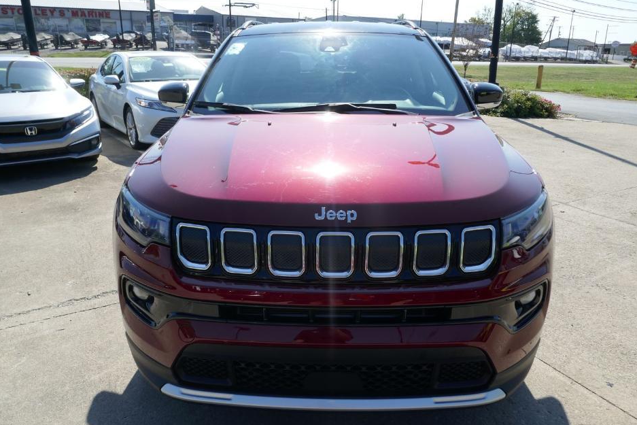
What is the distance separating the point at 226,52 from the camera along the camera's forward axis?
356 cm

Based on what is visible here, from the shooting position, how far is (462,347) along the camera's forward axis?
1.81m

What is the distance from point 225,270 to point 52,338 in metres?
1.85

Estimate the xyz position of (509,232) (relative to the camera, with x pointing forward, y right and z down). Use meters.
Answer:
(1.90, 0.71, 0.08)

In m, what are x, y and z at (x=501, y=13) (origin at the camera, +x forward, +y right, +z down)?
(14.73, 5.28, -5.73)

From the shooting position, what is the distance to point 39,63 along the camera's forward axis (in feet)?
25.9

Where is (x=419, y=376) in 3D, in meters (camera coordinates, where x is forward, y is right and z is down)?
(1.86, 0.37, 0.60)

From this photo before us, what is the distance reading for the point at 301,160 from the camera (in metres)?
2.10

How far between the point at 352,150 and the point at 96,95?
940 centimetres

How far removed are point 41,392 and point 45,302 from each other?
105 centimetres

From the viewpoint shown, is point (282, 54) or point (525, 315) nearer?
point (525, 315)

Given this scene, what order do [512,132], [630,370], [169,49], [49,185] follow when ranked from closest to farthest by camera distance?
[630,370] → [49,185] → [512,132] → [169,49]

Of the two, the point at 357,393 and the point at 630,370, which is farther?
the point at 630,370

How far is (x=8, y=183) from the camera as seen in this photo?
6.40 metres

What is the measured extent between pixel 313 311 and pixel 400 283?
326mm

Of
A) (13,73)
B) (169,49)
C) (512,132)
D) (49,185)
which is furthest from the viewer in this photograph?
(169,49)

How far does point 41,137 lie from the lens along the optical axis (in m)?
6.42

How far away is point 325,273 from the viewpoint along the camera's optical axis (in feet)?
5.92

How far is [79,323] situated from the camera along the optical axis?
10.6 feet

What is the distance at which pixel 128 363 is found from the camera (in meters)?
2.81

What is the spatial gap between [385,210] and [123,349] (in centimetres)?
194

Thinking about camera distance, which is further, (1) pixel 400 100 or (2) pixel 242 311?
(1) pixel 400 100

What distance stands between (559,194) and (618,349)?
11.2ft
